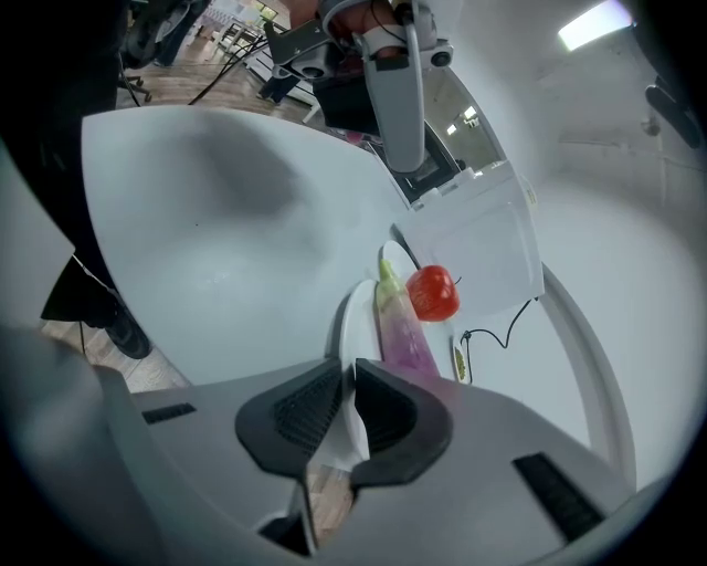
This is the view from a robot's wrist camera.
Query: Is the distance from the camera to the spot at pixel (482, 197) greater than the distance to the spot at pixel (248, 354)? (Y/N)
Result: Y
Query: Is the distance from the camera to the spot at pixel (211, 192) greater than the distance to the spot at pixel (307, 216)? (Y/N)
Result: N
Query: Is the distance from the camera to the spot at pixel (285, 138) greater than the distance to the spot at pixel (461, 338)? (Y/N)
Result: N
